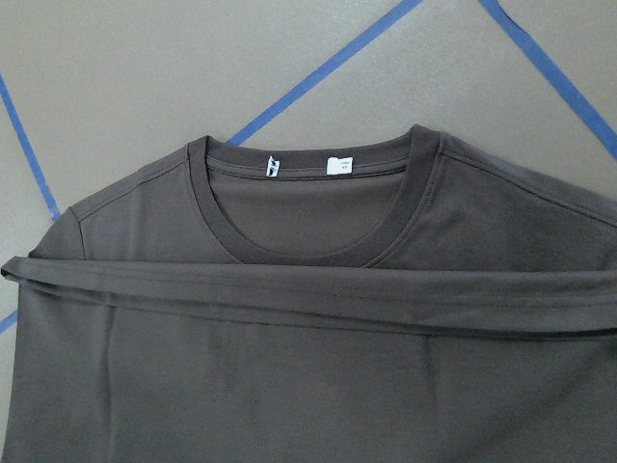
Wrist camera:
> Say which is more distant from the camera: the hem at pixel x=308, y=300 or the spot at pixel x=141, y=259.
The spot at pixel x=141, y=259 is the more distant one.
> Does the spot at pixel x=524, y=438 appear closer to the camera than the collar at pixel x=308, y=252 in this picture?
yep
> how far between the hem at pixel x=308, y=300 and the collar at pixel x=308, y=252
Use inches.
The distance is about 1.4 inches.
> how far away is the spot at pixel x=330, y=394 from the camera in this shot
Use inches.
Close to 12.3 inches.
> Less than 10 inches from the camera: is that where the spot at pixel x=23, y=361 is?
nope
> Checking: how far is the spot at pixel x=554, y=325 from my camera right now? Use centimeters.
I'd say 26.9 centimeters.
